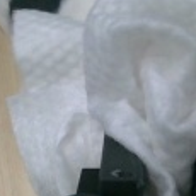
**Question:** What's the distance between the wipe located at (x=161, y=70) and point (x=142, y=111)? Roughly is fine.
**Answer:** around 0.01 metres

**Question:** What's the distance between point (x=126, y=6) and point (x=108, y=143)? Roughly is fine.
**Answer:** around 0.03 metres

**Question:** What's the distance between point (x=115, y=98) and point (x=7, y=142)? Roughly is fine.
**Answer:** around 0.16 metres

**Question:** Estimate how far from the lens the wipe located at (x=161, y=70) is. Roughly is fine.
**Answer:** around 0.09 metres

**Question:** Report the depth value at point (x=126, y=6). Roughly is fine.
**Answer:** around 0.08 metres

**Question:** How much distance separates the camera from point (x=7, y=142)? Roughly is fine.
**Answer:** around 0.23 metres

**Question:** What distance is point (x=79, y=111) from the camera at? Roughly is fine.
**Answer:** around 0.10 metres

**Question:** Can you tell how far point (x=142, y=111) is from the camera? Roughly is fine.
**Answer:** around 0.09 metres

